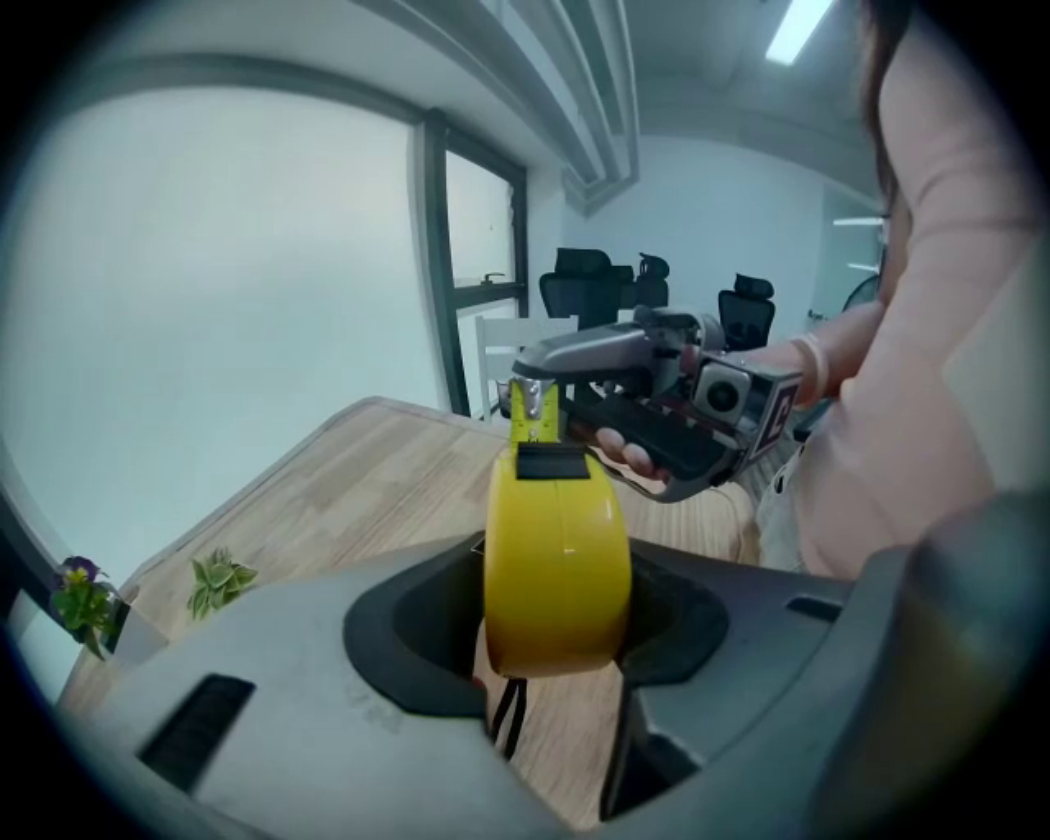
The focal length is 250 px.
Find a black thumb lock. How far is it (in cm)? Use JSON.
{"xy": [553, 465], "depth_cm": 8.8}
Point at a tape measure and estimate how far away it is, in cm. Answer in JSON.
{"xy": [558, 560], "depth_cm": 6.5}
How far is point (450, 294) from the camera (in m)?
1.052
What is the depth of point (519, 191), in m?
1.343
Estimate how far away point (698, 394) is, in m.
0.132
